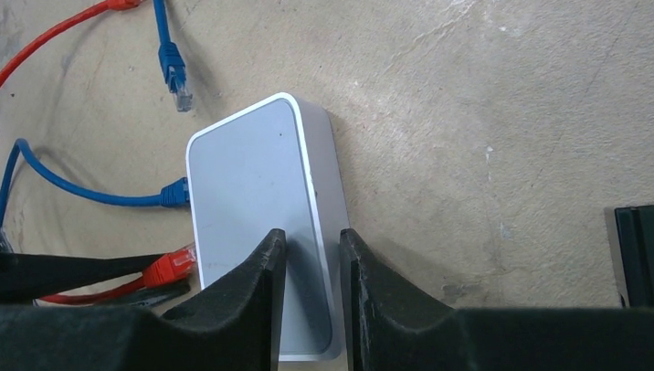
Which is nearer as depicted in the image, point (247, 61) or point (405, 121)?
point (405, 121)

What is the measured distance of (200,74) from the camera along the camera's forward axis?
0.22 meters

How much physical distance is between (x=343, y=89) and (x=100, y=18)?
0.23m

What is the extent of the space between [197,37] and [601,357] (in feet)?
0.77

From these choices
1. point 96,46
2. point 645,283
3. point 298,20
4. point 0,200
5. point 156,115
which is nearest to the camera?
point 645,283

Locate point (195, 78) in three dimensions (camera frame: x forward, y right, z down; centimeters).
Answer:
(22.3, -7.5, -6.0)

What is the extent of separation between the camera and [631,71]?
0.12 metres

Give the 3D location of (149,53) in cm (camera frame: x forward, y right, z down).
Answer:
(24.8, -11.3, -8.3)

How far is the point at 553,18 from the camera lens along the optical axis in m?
0.13

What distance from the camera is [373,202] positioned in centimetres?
15.8

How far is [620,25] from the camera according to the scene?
11.8 cm

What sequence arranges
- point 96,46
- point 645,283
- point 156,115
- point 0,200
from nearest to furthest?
point 645,283 → point 156,115 → point 96,46 → point 0,200

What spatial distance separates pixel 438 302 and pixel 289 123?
91 millimetres

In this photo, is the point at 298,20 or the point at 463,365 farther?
the point at 298,20

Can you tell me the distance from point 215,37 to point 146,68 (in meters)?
0.06

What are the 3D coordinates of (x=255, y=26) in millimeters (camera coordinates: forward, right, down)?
(199, -36, -80)

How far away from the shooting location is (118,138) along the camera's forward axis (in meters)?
0.26

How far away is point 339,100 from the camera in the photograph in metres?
0.17

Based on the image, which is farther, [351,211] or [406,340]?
[351,211]

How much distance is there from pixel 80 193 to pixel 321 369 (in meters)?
0.20

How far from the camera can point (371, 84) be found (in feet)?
0.53

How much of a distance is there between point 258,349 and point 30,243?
33.1 cm

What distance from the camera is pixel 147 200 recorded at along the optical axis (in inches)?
8.80
